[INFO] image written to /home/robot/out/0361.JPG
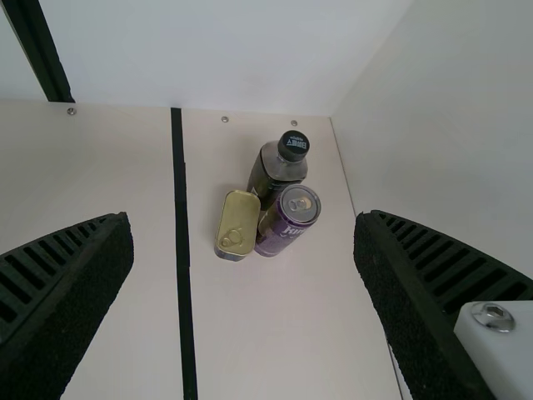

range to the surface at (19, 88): 50.6cm
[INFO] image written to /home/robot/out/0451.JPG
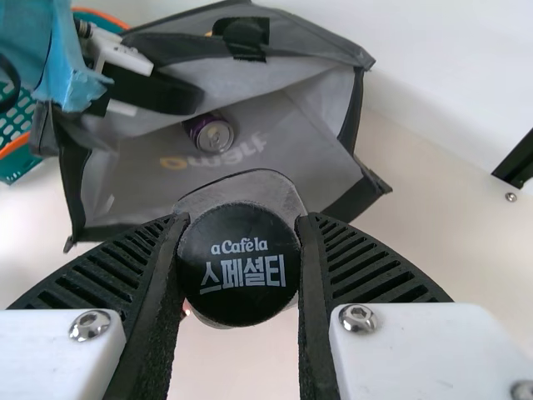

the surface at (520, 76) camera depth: 34.5cm
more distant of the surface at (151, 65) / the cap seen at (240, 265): the surface at (151, 65)
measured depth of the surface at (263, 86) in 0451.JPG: 28.3cm
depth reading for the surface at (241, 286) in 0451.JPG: 9.6cm
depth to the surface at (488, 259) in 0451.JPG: 40.6cm
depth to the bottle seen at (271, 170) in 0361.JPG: 45.1cm
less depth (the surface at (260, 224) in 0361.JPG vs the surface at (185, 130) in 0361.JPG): the surface at (260, 224) in 0361.JPG
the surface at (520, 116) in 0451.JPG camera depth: 37.5cm
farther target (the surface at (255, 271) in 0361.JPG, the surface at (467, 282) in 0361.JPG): the surface at (255, 271) in 0361.JPG
